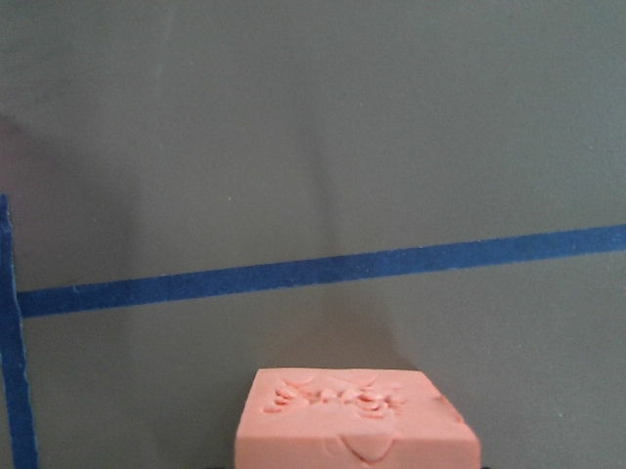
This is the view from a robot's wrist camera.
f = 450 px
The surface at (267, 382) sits 15.4 centimeters from the camera.
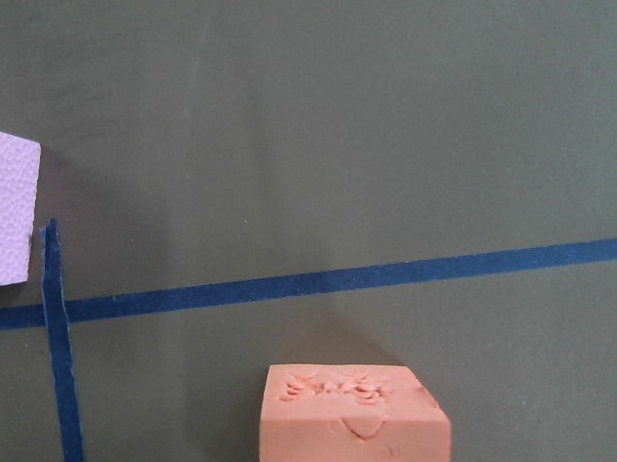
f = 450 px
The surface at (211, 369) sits 20.0 centimeters from the camera.
